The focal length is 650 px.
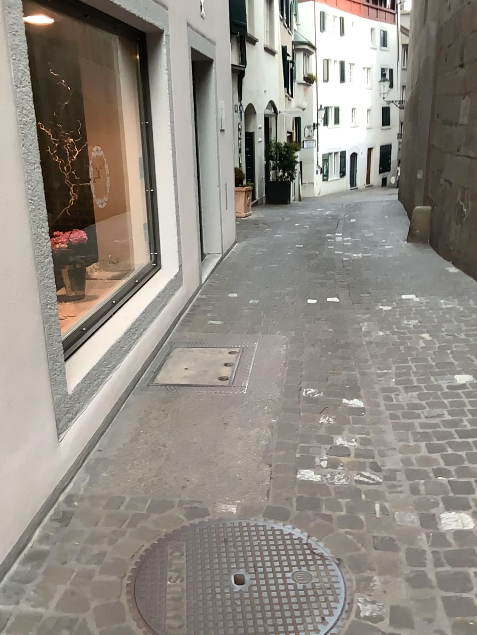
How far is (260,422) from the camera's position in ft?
10.7

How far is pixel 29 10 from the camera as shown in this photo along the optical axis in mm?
2847

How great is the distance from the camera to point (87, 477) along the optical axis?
2.74 metres

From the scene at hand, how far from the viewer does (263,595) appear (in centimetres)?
206

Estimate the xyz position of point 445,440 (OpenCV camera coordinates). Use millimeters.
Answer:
(952, 568, 3004)

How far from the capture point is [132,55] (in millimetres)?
4482

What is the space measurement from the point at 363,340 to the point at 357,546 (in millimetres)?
2260

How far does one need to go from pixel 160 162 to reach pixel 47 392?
2691mm

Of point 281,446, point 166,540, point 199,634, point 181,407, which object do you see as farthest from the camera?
point 181,407

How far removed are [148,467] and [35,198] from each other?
1.24 meters

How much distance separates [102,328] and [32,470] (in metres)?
1.22

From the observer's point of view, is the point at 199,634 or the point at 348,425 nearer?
the point at 199,634

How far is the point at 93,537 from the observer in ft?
7.69

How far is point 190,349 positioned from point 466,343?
1.80m

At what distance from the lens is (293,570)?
218 cm

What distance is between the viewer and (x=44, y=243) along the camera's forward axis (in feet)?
8.16

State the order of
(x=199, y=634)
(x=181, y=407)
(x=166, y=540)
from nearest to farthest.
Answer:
(x=199, y=634) < (x=166, y=540) < (x=181, y=407)

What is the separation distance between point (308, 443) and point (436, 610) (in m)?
1.12

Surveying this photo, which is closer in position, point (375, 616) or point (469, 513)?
point (375, 616)

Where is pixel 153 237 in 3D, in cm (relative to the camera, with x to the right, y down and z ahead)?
(-64, -61, 489)

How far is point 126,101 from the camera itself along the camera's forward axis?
4455 mm

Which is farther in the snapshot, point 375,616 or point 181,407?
point 181,407

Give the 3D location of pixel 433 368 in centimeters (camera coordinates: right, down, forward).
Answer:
(116, 30, 387)
